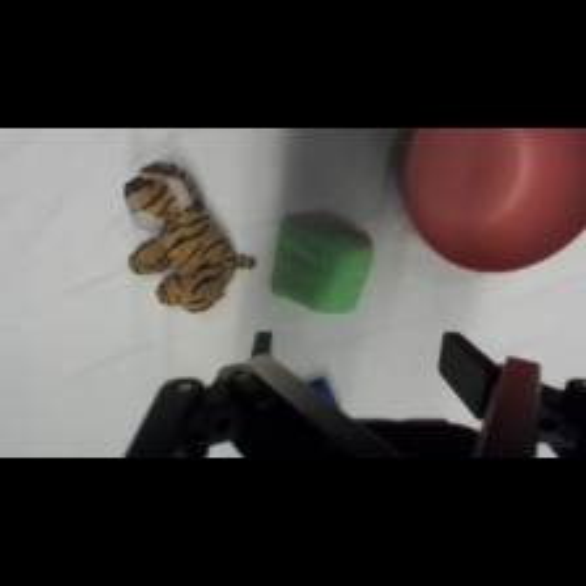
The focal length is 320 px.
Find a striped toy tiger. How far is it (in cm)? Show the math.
Location: (163, 197)
Edge pixels: (132, 185), (218, 300)
Span in the image = √((218 - 132)² + (300 - 185)²) = 144 px
Actual span ≈ 11.9 cm
Depth = focal length × actual span / span in the image = 320 × 11.9 / 144 = 26.4 cm
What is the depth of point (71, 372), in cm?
37.5
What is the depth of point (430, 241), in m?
0.286
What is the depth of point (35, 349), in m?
0.365
